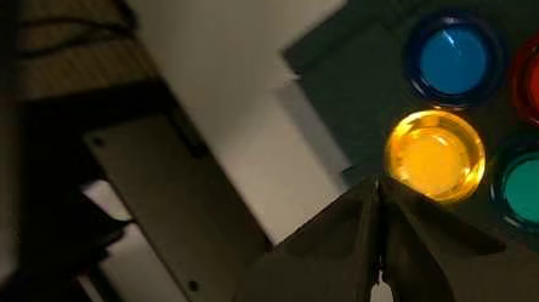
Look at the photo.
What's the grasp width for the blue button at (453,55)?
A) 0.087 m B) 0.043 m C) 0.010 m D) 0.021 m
D
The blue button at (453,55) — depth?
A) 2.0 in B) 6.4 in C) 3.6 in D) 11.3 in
B
